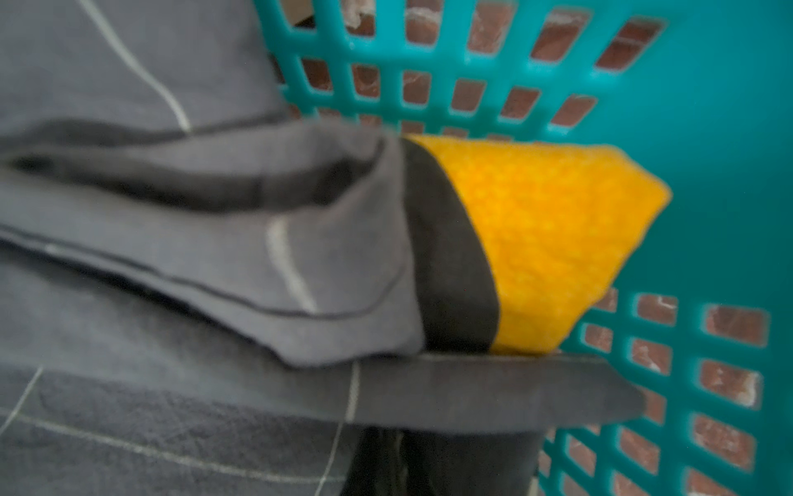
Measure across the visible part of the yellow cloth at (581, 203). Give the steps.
Actual size ≈ 4.5 cm
Opposite edges: (481, 243), (654, 176)
Size in the image = √((654 − 481)² + (243 − 176)²) = 186 px
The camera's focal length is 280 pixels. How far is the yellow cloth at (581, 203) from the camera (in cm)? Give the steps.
Depth = focal length × actual size ÷ size in the image = 280 × 4.5 ÷ 186 = 6.8 cm
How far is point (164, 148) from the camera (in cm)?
5.6
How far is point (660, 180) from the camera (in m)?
0.070
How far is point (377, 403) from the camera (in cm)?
6.7
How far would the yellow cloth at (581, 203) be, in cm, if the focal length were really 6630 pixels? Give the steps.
Depth = focal length × actual size ÷ size in the image = 6630 × 4.5 ÷ 186 = 160.4 cm
